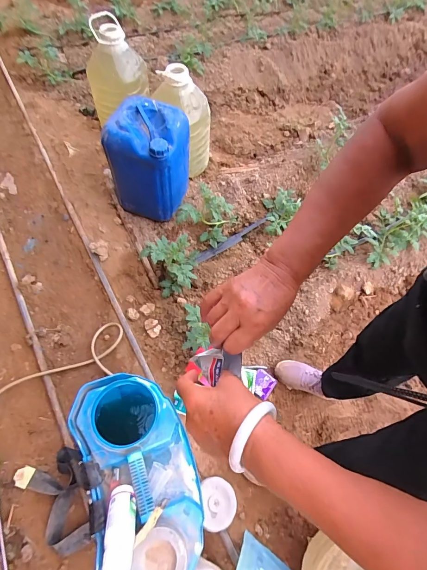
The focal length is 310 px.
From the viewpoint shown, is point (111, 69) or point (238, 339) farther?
point (111, 69)

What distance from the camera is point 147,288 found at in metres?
1.206

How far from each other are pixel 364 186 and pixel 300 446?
28.5 centimetres

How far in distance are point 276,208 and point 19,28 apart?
6.128 ft

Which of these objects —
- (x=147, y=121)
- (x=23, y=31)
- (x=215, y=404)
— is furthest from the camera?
(x=23, y=31)

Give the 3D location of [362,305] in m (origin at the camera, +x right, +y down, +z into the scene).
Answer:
(0.613, 0.083, 1.268)

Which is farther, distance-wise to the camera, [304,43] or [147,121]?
[304,43]

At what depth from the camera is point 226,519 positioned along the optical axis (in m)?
0.880

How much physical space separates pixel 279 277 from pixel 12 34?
2364 mm

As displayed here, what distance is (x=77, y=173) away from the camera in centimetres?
139.5

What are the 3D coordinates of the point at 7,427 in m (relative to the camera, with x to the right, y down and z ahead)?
(-0.619, 0.426, 0.927)

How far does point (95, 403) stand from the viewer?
0.607 m

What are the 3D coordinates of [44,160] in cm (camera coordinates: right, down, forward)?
(-79.1, -58.3, 144.4)

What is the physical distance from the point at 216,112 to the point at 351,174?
1.750 metres

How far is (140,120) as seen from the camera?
1.086 metres

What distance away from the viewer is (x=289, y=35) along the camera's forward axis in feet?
7.232

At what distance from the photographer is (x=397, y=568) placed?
222mm

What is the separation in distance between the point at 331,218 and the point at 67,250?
116.9cm

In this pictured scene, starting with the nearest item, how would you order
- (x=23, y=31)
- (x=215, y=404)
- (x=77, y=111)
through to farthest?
(x=215, y=404) < (x=77, y=111) < (x=23, y=31)

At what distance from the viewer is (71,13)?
1.969 metres

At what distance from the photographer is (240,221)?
1.416 m

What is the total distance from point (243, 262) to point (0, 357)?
94.4 centimetres

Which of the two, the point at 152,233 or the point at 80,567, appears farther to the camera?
the point at 152,233
